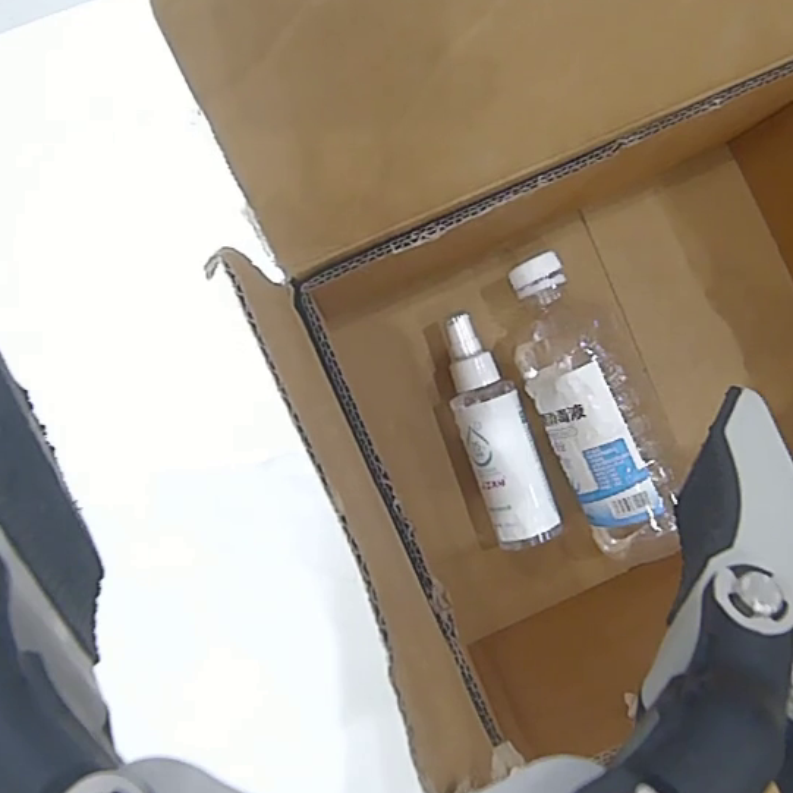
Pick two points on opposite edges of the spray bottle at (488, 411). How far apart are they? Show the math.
Real span ≈ 13.9 cm
Opposite edges: (454, 314), (534, 542)
Span in the image = √((534 - 454)² + (542 - 314)²) = 242 px
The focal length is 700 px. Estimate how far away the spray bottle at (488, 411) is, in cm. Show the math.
Distance = focal length · real span / span in the image = 700 · 13.9 / 242 = 40.2 cm
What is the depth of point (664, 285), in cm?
44.1
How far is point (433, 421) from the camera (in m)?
0.43
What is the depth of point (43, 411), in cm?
43.4
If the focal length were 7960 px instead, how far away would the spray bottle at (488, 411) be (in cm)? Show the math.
Distance = focal length · real span / span in the image = 7960 · 13.9 / 242 = 457.2 cm
